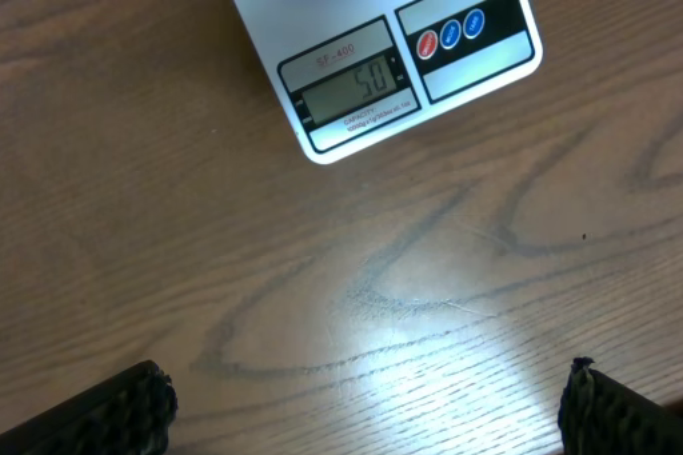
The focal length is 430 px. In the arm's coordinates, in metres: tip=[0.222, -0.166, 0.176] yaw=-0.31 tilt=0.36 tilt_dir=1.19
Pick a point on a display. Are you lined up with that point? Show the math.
Display: at (363, 84)
Spot straight below the gripper: (361, 265)
Gap right in the image ≈ 0.000 m
Gap up in the image ≈ 0.108 m
Image right, in the arm's axes = (cos(yaw), sin(yaw)) = (cos(-0.31), sin(-0.31)) = (0.952, -0.305)
Image up, in the arm's axes = (-sin(yaw), cos(yaw)) = (0.305, 0.952)
Move = gap right * image right + gap up * image up = 0.000 * (0.952, -0.305) + 0.108 * (0.305, 0.952) = (0.033, 0.103) m
Goal = tip + move = (0.222, -0.166) + (0.033, 0.103) = (0.255, -0.063) m
Length of the move = sqrt(0.033^2 + 0.103^2) = 0.108 m
Lined up (within 0.02 m)? 0.108 >= 0.02, so no
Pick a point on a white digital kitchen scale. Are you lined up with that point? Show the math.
White digital kitchen scale: at (375, 62)
Spot straight below the gripper: (361, 265)
Gap right in the image ≈ 0.007 m
Gap up in the image ≈ 0.121 m
Image right, in the arm's axes = (cos(yaw), sin(yaw)) = (cos(-0.31), sin(-0.31)) = (0.952, -0.305)
Image up, in the arm's axes = (-sin(yaw), cos(yaw)) = (0.305, 0.952)
Move = gap right * image right + gap up * image up = 0.007 * (0.952, -0.305) + 0.121 * (0.305, 0.952) = (0.044, 0.113) m
Goal = tip + move = (0.222, -0.166) + (0.044, 0.113) = (0.266, -0.053) m
Length of the move = sqrt(0.044^2 + 0.113^2) = 0.121 m
Lined up (within 0.02 m)? 0.121 >= 0.02, so no
